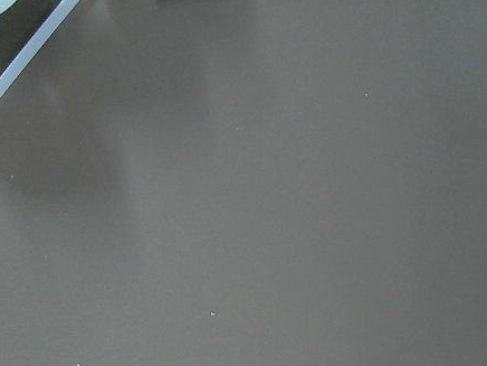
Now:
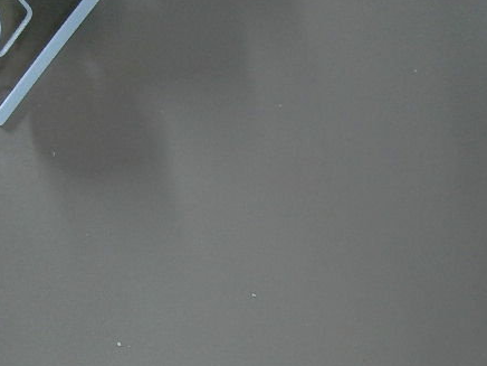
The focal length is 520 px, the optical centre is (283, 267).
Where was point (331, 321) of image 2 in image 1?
[288, 338]
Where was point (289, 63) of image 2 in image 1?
[244, 89]
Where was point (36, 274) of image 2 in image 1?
out of view
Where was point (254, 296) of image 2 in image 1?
[212, 315]
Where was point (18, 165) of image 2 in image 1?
out of view
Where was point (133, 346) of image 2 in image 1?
out of view
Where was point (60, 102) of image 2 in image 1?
[18, 126]
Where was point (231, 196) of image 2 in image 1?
[189, 217]
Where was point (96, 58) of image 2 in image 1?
[54, 84]
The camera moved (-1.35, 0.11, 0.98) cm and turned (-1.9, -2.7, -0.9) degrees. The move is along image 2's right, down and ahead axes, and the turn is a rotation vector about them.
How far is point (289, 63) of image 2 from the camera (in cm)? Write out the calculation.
Same point in image 1: (244, 89)
Lens distortion: small
Without the rotation = (244, 89) rotated by (1.9, 2.7, 0.9) degrees = (271, 70)
Disparity in x = 271 - 289 = -18 px
Pixels from centre = 271 - 283 = -12 px
Depth = (focal length · move right - pixels from centre · move ahead) / disparity = (520 · (-1.35) - (-12) · 0.98) / (-18) = (-702 - (-11.76)) / (-18) = -690.24 / (-18) = 38.3 cm
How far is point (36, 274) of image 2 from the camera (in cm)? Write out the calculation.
Same point in image 1: out of view, so can't triangulate
Depth ≈ 39.7 cm
